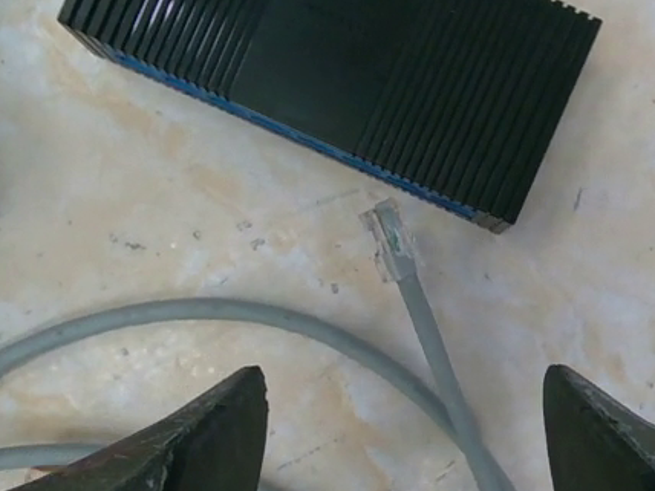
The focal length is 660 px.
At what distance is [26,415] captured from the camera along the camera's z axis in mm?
220

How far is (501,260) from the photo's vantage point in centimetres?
21.2

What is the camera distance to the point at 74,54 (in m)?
0.225

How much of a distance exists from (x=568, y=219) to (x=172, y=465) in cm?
16.0

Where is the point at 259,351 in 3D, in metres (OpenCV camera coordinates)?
(-0.021, 0.034, 0.216)

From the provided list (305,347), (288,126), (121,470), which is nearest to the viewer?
(121,470)

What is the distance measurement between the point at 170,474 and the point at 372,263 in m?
0.132

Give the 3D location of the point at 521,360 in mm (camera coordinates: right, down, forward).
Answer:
(64, 38, 210)

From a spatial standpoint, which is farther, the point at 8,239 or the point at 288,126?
the point at 8,239

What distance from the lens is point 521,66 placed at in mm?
188

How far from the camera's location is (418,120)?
0.190 m

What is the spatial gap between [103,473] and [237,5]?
14.3 centimetres

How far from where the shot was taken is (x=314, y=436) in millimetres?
213

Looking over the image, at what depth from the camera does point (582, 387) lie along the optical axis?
122 mm

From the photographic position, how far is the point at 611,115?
212mm

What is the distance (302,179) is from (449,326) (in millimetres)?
67

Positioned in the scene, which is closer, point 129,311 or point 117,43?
point 117,43

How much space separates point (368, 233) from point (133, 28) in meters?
0.089

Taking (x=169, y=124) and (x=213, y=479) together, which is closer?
(x=213, y=479)

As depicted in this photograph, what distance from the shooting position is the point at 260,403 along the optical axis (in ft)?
0.463

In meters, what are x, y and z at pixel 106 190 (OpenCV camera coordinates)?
(-0.069, -0.017, 0.222)

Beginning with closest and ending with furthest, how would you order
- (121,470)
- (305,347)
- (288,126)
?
(121,470), (288,126), (305,347)

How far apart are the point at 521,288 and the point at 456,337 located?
0.027 m
